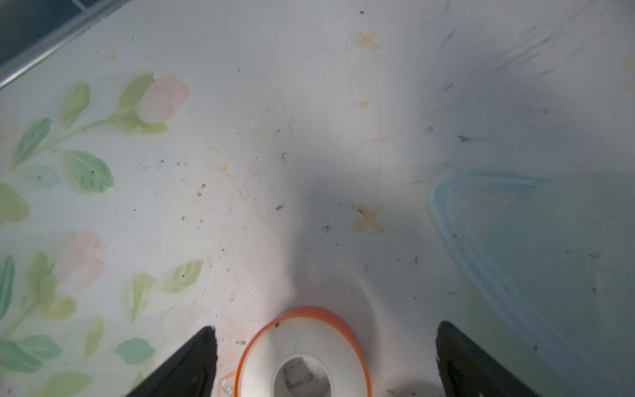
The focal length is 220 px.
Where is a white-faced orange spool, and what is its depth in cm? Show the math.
Pixel: (307, 331)
Edge pixels: (244, 351), (361, 351)
Apparent span = 361 - 244 = 117 px
Actual span ≈ 6.8 cm
Distance from the camera = focal length * actual span / apparent span = 220 * 6.8 / 117 = 12.8 cm
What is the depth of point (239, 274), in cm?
15.7
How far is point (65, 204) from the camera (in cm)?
18.2
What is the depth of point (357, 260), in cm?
15.2
